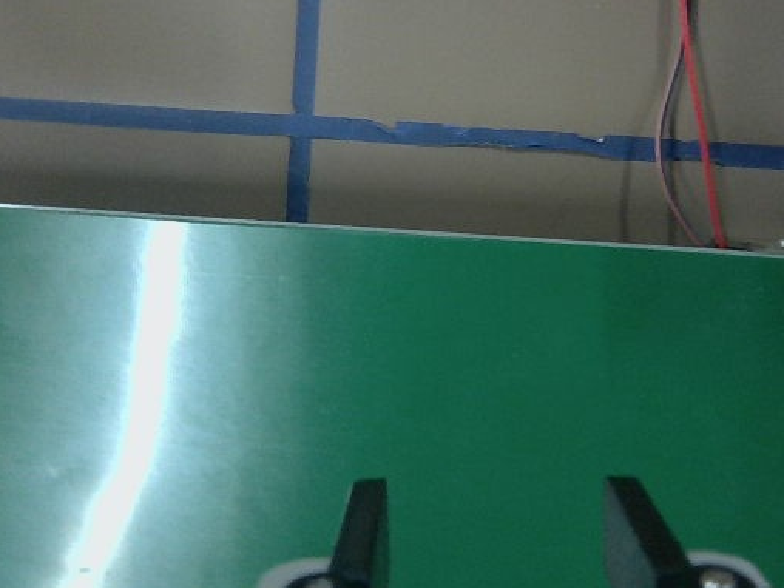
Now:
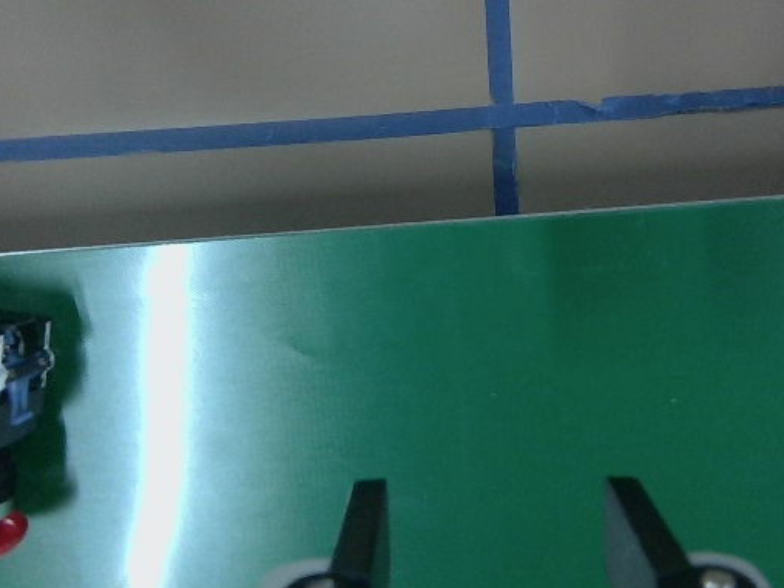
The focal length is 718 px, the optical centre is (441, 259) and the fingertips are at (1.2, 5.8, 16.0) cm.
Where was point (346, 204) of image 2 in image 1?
[147, 189]
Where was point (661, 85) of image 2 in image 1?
[453, 117]
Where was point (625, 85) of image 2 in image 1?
[420, 112]
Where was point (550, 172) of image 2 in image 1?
[340, 184]
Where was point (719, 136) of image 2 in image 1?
[502, 172]
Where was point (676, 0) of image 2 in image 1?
[476, 39]
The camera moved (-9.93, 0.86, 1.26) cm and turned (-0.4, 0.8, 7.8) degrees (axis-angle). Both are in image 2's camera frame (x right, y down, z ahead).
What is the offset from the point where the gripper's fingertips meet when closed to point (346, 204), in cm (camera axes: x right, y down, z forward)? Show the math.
Match in image 1: (147, 189)
Lens distortion: small
Corrected for the turn = (147, 189) rotated by (0.4, -0.8, -7.8) degrees = (128, 225)
Shift in x = 128 − 346 = -218 px
Pixels from centre = 128 − 441 = -313 px
Depth = (focal length × move right − pixels from centre × move ahead) ÷ shift = (718 × (-9.93) − (-313) × 1.26) ÷ (-218) = (-7129.74 − (-394.38)) ÷ (-218) = -6735.36 ÷ (-218) = 30.9 cm
Right of the camera = (x − centre x) × depth ÷ focal length = (346 − 441) × 30.9 ÷ 718 = -4.1 cm
Down from the camera = (y − centre y) × depth ÷ focal length = (204 − 259) × 30.9 ÷ 718 = -2.4 cm
From the fingertips = (right, down, depth) − fingertips = (-4.1, -2.4, 30.9) − (1.2, 5.8, 16.0) = (-5.3, -8.2, 14.9) cm
Would the fingertips close on that exact spot? no
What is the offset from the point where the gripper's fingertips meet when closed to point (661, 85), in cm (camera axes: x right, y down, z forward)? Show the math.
Match in image 1: (453, 117)
Lens distortion: small
Corrected for the turn = (453, 117) rotated by (0.4, -0.8, -7.8) degrees = (423, 112)
Shift in x = 423 − 661 = -238 px
Pixels from centre = 423 − 441 = -18 px
Depth = (focal length × move right − pixels from centre × move ahead) ÷ shift = (718 × (-9.93) − (-18) × 1.26) ÷ (-238) = (-7129.74 − (-22.68)) ÷ (-238) = -7107.06 ÷ (-238) = 29.9 cm
Right of the camera = (x − centre x) × depth ÷ focal length = (661 − 441) × 29.9 ÷ 718 = 9.2 cm
Down from the camera = (y − centre y) × depth ÷ focal length = (85 − 259) × 29.9 ÷ 718 = -7.2 cm
From the fingertips = (right, down, depth) − fingertips = (9.2, -7.2, 29.9) − (1.2, 5.8, 16.0) = (8.0, -13.0, 13.9) cm
Would the fingertips close on that exact spot? no
